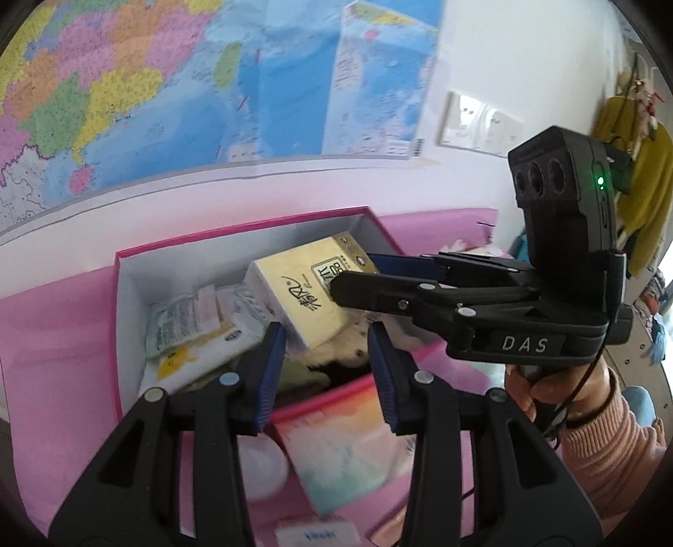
Q: Is the camera closer to point column 226, row 153 than to the pink box at column 126, row 320?
Options: No | Yes
A: No
Q: Point column 364, row 110 or point column 534, row 325: which one is nearer the camera?
Options: point column 364, row 110 | point column 534, row 325
A: point column 534, row 325
Q: i need the depth for point column 391, row 356
Options: 0.091m | 0.053m | 0.157m | 0.270m
A: 0.091m
Q: Length of the straight line joining point column 241, row 134 and the pink box at column 126, row 320?
Options: 0.147m | 0.208m
A: 0.208m
Q: What depth does the camera see point column 311, row 78 at?
Options: 0.204m | 0.353m
A: 0.204m
Q: What's the range from the camera to point column 392, row 139?
Options: 0.595m | 0.290m | 1.219m | 0.141m
A: 0.290m
